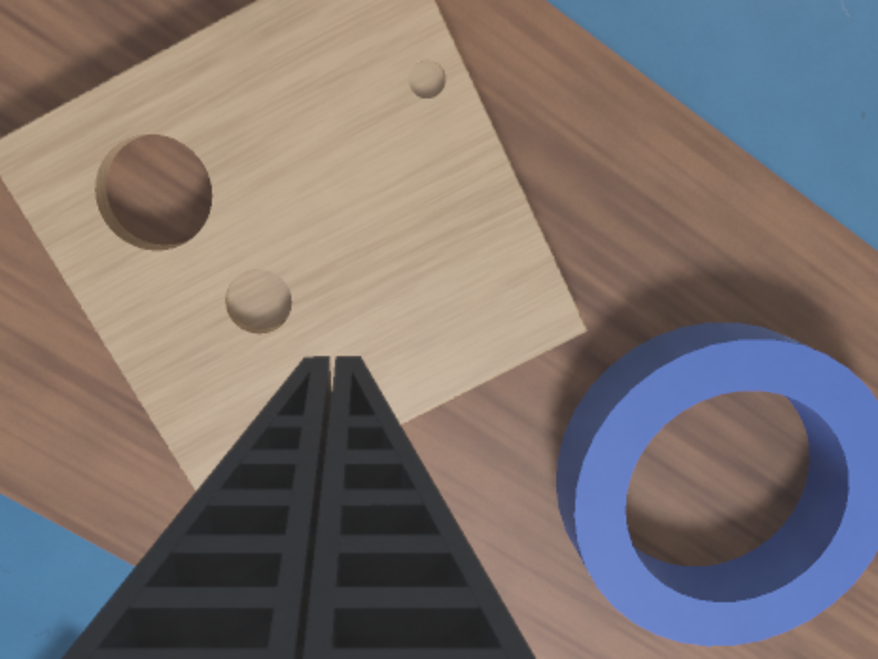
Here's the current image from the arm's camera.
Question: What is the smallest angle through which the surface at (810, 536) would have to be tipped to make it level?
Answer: approx. 90°

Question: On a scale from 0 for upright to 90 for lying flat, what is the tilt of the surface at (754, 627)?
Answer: approx. 90°

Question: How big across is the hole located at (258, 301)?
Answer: approx. 2.1 cm

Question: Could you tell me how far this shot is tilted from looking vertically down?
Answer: approx. 15°

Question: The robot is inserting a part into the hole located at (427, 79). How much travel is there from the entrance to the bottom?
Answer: approx. 0.3 cm

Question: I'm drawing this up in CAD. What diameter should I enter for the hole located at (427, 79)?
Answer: approx. 1.1 cm

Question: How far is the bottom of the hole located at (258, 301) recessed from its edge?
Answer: approx. 0.6 cm

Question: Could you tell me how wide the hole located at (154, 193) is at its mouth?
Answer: approx. 3.5 cm

